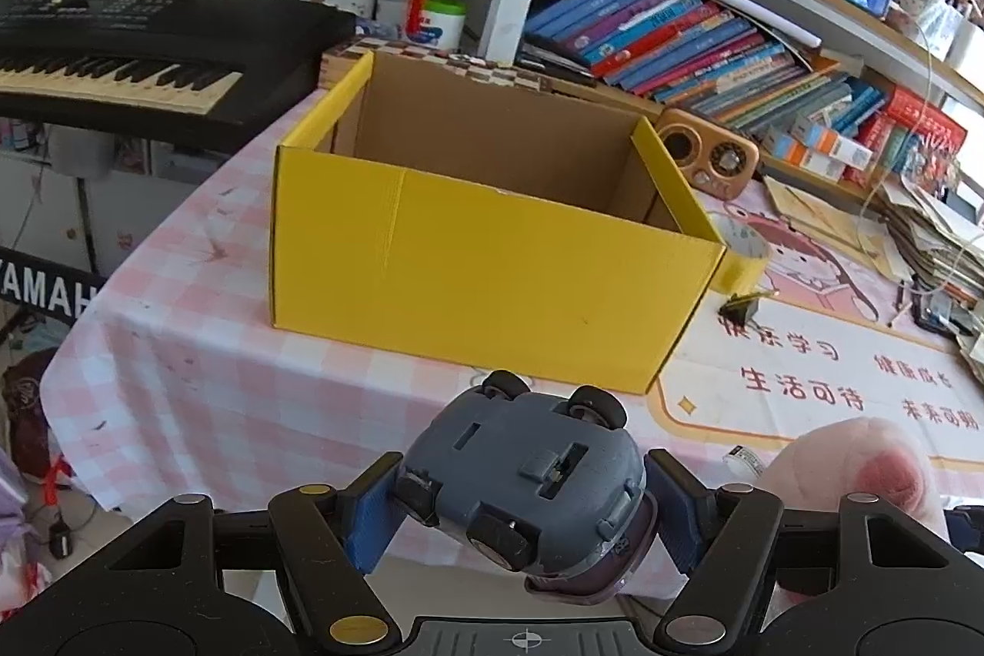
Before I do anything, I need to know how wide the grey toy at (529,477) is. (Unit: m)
0.056 meters, roughly.
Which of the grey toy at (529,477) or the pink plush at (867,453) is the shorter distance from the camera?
The grey toy.
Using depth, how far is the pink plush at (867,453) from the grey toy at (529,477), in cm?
About 11.6 centimeters.
